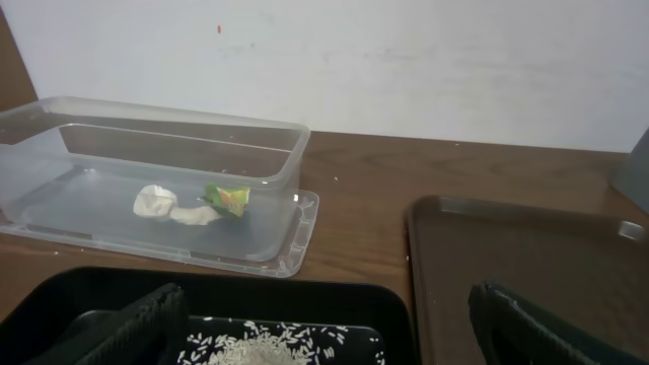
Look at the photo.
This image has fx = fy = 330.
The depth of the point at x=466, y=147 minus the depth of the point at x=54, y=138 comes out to eighteen centimetres.
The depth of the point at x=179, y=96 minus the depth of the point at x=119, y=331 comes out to fifty-one centimetres.
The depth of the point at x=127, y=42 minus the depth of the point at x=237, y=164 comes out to ten centimetres.
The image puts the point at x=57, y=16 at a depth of fifty-two centimetres.
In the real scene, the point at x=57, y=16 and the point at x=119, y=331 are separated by sixty-six centimetres, point to point.
